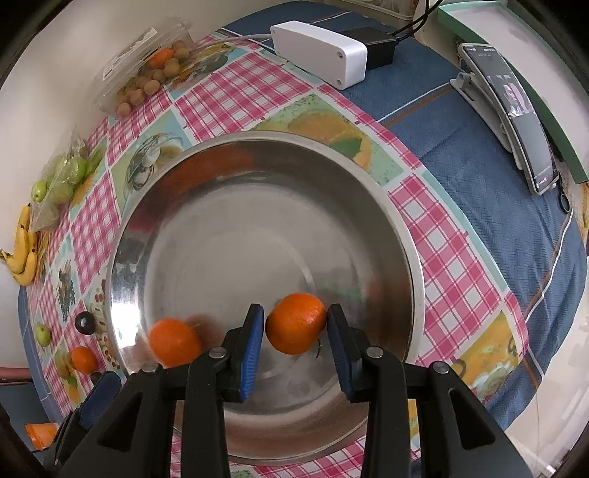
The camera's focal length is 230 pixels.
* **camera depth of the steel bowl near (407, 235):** 10.8cm.
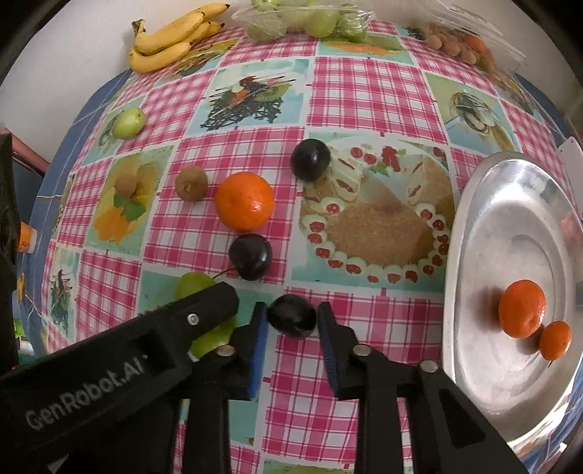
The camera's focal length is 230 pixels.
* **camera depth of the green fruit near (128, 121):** 18.5cm.
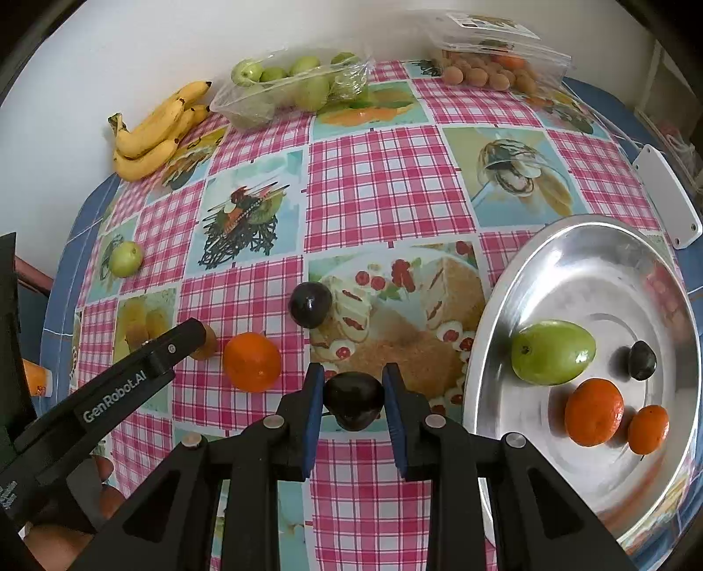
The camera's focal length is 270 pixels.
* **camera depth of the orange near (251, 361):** 14.1cm.
